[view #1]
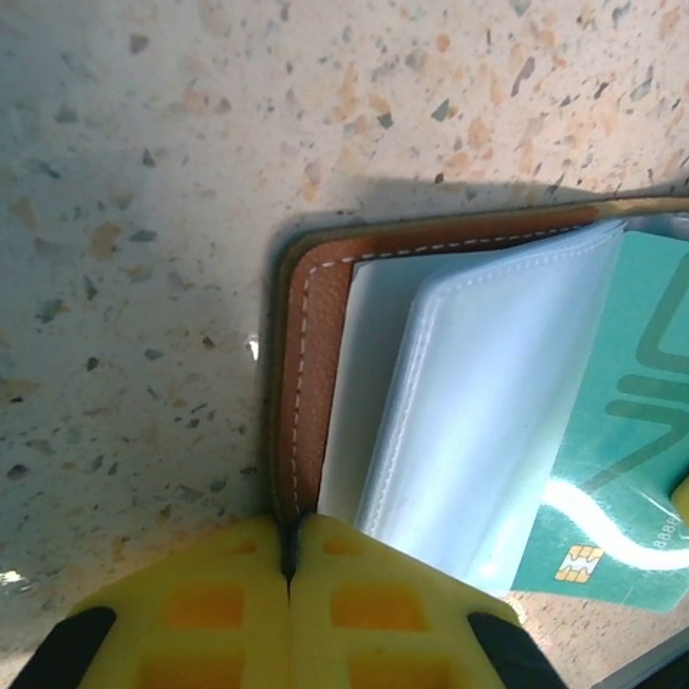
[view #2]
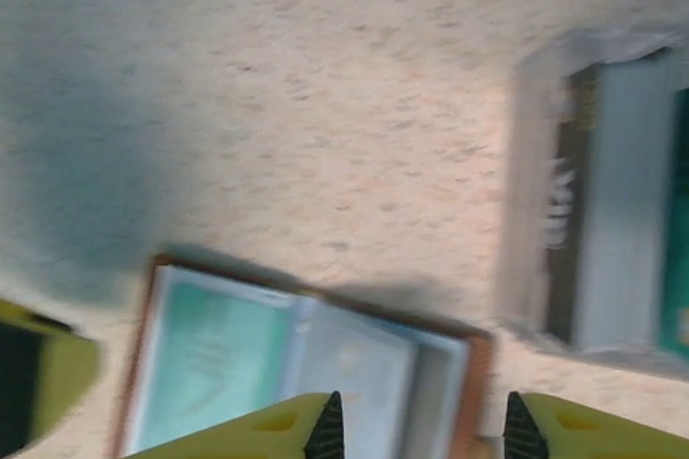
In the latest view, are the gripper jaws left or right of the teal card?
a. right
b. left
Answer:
a. right
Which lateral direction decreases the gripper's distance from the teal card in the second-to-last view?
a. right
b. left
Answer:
a. right
